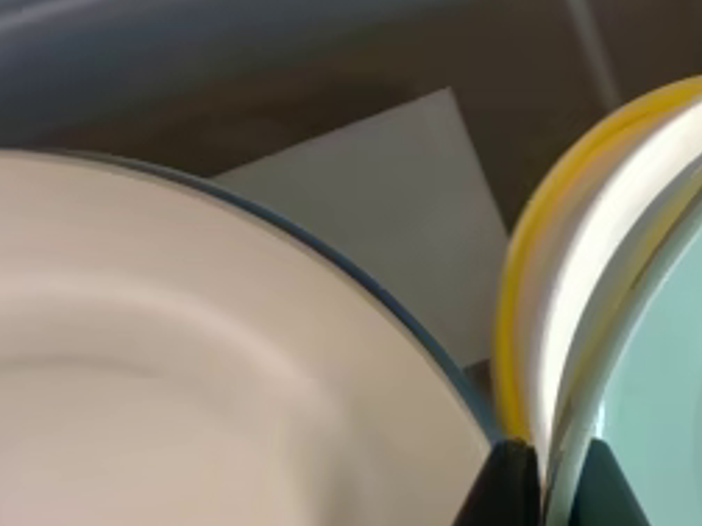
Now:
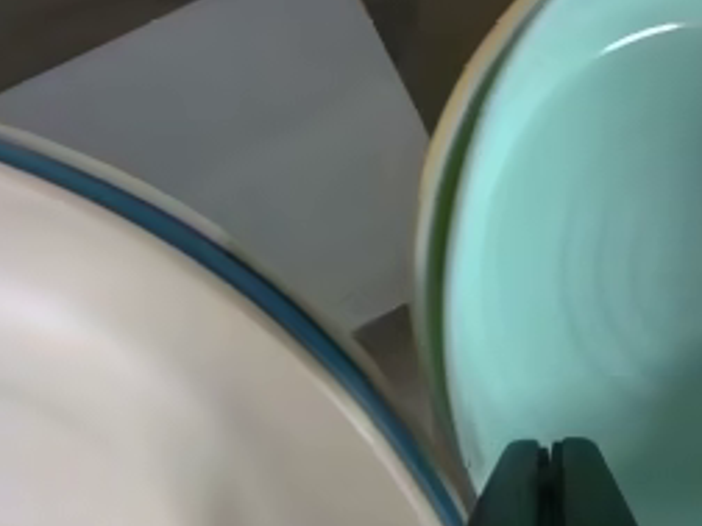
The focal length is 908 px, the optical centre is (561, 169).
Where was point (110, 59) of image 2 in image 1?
[284, 162]
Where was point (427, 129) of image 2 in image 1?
[505, 231]
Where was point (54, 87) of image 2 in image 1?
[243, 179]
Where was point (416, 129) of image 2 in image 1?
[496, 230]
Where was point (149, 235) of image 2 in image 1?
[338, 277]
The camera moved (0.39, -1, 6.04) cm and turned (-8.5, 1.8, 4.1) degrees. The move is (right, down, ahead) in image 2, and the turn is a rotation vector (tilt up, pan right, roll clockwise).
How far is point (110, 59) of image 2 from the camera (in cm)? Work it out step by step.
In image 1: (284, 162)
Lens distortion: small
Without the rotation = (284, 162) rotated by (8.5, -1.8, -4.1) degrees = (245, 47)
Shift in x = 245 - 110 = 135 px
Pixels from centre = 245 - 561 = -316 px
Depth = (focal length * move right - pixels from centre * move ahead) / shift = (908 * 0.39 - (-316) * 6.04) / 135 = (354.12 - (-1908.64)) / 135 = 2262.76 / 135 = 16.8 cm
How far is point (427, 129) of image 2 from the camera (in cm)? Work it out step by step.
In image 1: (505, 231)
Lens distortion: small
Without the rotation = (505, 231) rotated by (8.5, -1.8, -4.1) degrees = (476, 101)
Shift in x = 476 - 427 = 49 px
Pixels from centre = 476 - 561 = -85 px
Depth = (focal length * move right - pixels from centre * move ahead) / shift = (908 * 0.39 - (-85) * 6.04) / 49 = (354.12 - (-513.4)) / 49 = 867.52 / 49 = 17.7 cm
